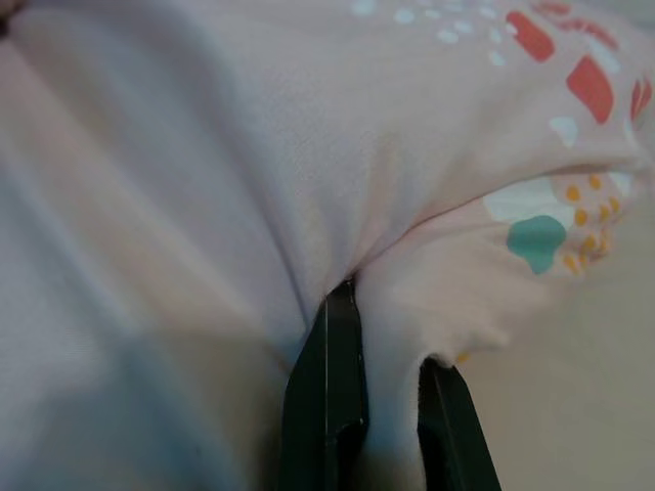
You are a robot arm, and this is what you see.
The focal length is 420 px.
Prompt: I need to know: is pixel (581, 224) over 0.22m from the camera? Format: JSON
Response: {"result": false}

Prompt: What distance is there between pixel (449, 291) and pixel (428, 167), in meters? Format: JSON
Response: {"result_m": 0.030}

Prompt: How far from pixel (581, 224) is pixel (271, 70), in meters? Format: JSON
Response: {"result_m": 0.104}

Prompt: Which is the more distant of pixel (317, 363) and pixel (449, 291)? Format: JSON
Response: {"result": "pixel (449, 291)"}

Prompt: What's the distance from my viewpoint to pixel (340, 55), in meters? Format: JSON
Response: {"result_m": 0.097}

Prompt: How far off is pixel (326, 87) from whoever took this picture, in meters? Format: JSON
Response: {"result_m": 0.091}

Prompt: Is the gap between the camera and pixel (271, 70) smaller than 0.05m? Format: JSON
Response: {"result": false}

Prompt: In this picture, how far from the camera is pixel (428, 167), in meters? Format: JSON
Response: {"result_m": 0.098}

